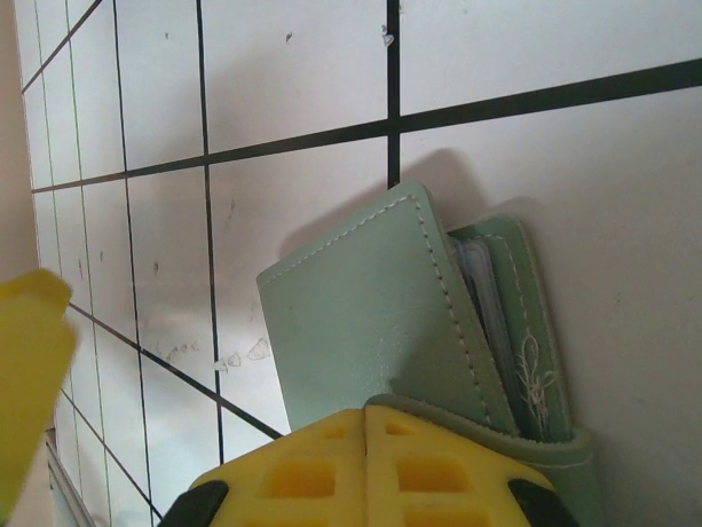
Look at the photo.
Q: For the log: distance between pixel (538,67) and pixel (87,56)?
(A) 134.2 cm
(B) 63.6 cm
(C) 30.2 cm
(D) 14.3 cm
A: C
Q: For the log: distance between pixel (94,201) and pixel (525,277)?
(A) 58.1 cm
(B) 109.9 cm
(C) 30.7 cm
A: C
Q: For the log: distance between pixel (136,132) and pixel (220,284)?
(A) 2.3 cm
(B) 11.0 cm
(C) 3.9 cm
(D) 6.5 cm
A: B
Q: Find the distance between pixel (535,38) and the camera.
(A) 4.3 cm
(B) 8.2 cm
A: B
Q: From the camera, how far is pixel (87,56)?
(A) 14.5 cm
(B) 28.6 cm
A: B
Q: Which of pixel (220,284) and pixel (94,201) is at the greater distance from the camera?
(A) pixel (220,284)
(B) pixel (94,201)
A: B
